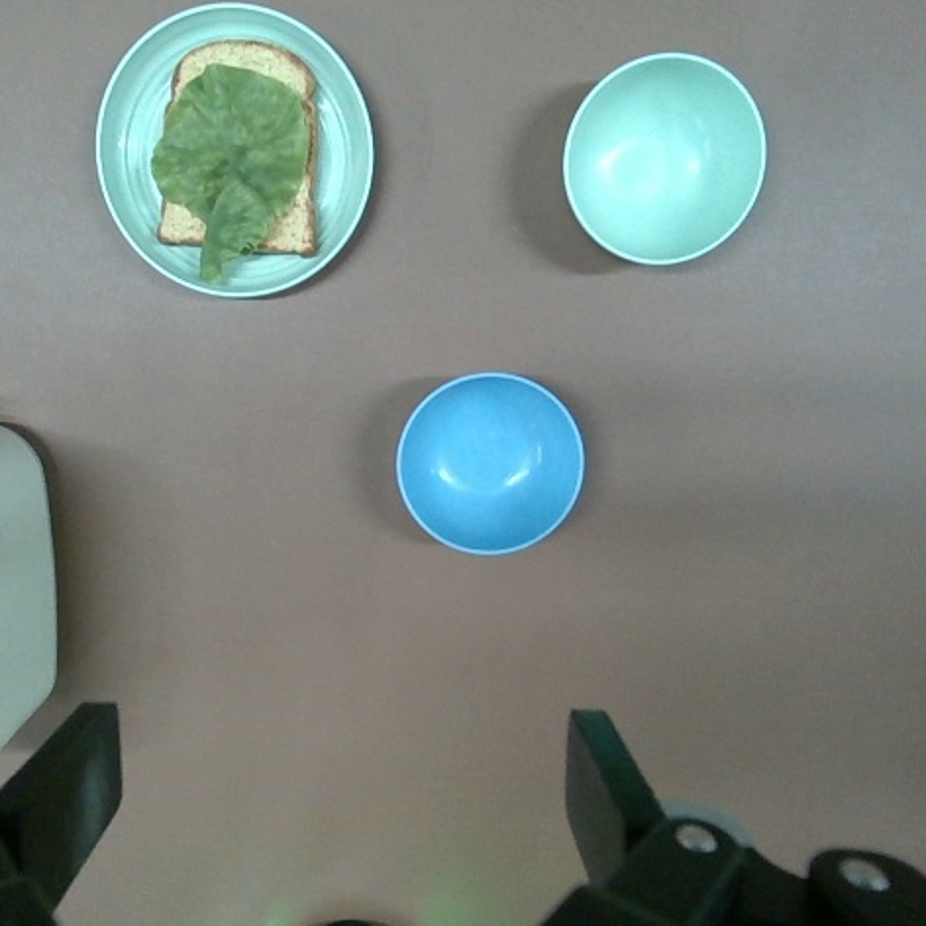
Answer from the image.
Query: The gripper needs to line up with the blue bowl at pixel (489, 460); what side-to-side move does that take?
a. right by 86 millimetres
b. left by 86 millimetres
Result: a.
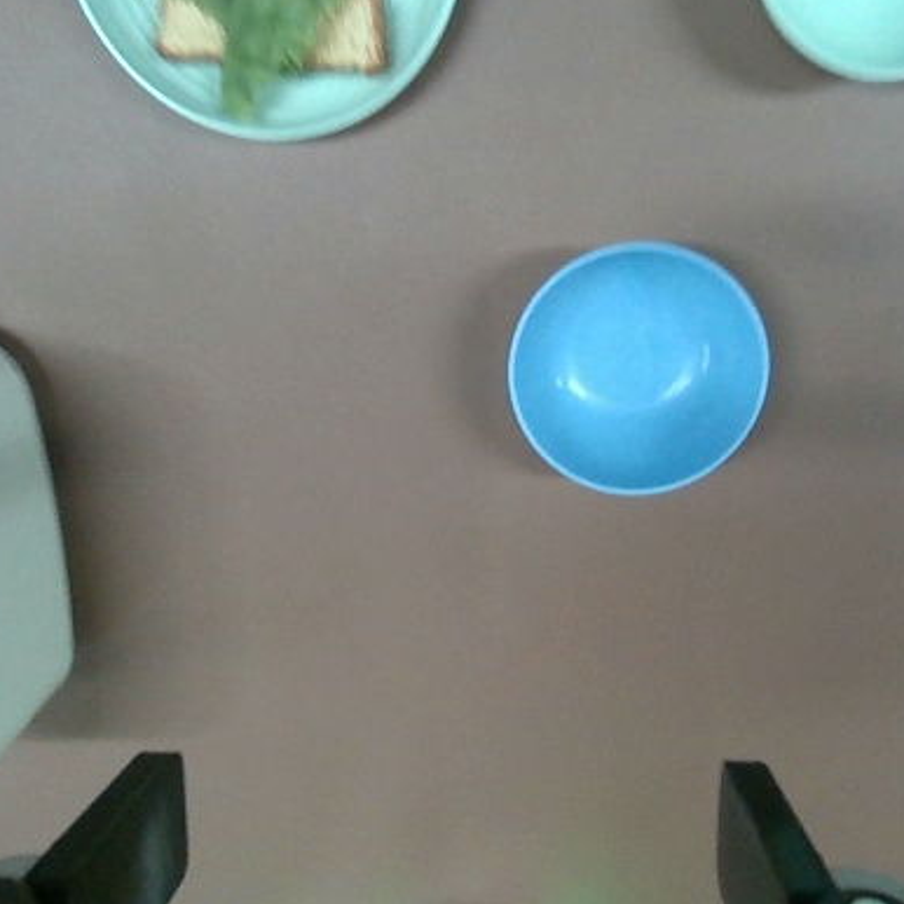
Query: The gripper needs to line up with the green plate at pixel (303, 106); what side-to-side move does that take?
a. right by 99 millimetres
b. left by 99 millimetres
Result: b.
